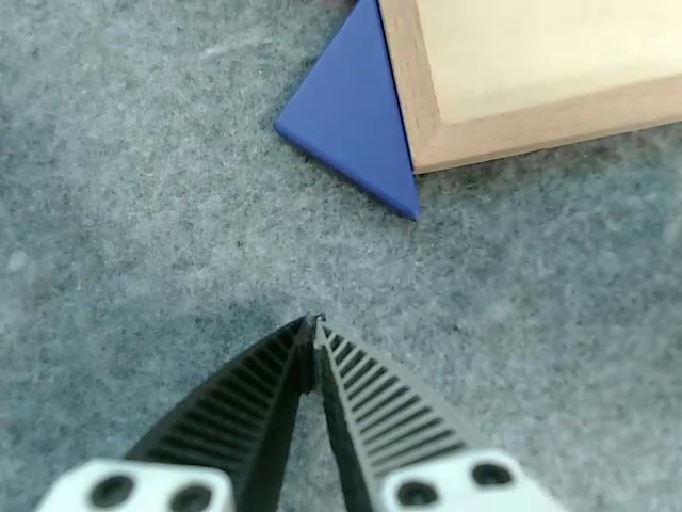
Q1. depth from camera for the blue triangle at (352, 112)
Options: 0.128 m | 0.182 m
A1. 0.128 m

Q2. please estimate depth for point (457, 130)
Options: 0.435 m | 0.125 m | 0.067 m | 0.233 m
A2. 0.125 m

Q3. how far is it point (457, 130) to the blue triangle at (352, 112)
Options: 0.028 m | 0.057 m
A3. 0.028 m

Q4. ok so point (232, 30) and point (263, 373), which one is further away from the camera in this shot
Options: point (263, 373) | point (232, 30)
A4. point (232, 30)

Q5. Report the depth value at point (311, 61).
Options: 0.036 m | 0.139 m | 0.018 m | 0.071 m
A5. 0.139 m

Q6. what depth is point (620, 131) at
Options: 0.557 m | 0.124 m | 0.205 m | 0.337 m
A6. 0.124 m

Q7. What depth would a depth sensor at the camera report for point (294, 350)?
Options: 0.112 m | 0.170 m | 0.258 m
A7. 0.112 m

